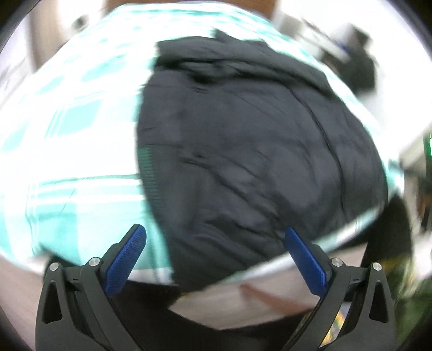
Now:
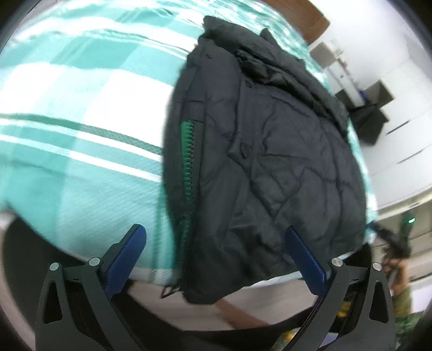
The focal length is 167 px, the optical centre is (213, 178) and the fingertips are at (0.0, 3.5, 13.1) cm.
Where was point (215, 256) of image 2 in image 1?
[187, 247]
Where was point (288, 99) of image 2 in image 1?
[246, 85]
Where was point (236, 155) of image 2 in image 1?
[189, 160]
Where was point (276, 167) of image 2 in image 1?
[238, 153]
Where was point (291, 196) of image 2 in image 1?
[263, 175]
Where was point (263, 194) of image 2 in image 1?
[231, 183]
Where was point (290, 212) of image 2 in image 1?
[266, 190]
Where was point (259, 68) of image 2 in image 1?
[204, 71]
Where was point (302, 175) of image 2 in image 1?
[271, 151]
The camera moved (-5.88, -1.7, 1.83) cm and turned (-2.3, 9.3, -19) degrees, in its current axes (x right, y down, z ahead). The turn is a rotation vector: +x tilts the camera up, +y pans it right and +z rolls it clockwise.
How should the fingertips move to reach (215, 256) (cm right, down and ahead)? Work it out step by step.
Same point in image 1: (187, 247)
Lens distortion: small
With the camera's turn undone = (187, 247) rotated by (2.3, -9.3, 19) degrees = (138, 225)
Parallax in x = 138 - 215 = -77 px
Pixels from centre = 138 - 213 = -75 px
Depth = (focal length * move right - pixels from centre * move ahead) / parallax = (167 * (-5.88) - (-75) * 1.83) / (-77) = (-981.96 - (-137.25)) / (-77) = -844.71 / (-77) = 11.0 cm
Right of the camera: about 0.1 cm
Down from the camera: about 5.6 cm
From the fingertips = (right, down, depth) - fingertips = (0.1, 5.6, 11.0) - (0.0, 3.5, 13.1) = (0.1, 2.1, -2.1) cm
Would closing now pinch that exact spot? maybe
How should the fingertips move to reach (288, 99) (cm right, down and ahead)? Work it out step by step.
Same point in image 1: (246, 85)
Lens distortion: too large to triangulate
Depth: about 23.3 cm
Right of the camera: about 12.5 cm
Down from the camera: about -13.1 cm
From the fingertips = (right, down, depth) - fingertips = (12.5, -13.1, 23.3) - (0.0, 3.5, 13.1) = (12.5, -16.6, 10.2) cm
Would closing now pinch that exact spot? no
